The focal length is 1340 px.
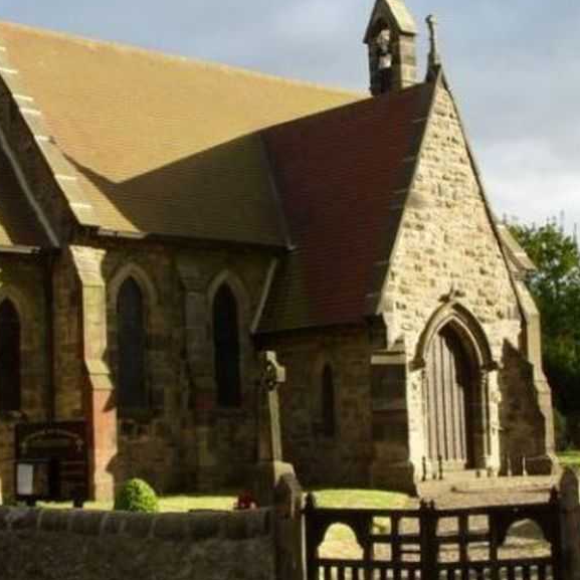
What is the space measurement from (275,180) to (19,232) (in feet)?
24.2

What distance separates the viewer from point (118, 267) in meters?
27.3

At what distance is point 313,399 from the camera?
27.9 meters

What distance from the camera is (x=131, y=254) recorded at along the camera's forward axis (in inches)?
1087

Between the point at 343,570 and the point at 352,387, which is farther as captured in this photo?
the point at 352,387

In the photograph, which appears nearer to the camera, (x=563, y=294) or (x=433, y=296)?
(x=433, y=296)

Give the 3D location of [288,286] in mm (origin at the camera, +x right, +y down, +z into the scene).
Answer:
(-22, -66, 29020)

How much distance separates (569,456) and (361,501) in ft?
51.1

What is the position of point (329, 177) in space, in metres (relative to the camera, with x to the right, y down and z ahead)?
(0.90, -2.57, 30.47)

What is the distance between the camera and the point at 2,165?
93.4 ft

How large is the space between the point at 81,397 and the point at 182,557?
14.1m

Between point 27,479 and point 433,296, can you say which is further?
point 433,296

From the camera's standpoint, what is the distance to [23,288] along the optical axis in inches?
1048

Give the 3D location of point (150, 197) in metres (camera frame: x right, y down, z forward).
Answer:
(-3.01, -1.99, 28.74)

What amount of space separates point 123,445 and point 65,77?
9119 mm

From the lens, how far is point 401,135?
29.3 m

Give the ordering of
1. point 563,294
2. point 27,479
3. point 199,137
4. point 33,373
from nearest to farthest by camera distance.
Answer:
point 27,479, point 33,373, point 199,137, point 563,294

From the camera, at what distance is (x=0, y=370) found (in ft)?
86.5

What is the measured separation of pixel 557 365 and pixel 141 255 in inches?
1266

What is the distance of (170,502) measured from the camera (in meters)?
24.6

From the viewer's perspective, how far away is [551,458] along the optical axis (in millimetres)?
28658

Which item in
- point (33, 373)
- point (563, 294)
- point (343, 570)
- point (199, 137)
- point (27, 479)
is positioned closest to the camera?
point (343, 570)

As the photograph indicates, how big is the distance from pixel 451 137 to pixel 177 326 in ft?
23.3
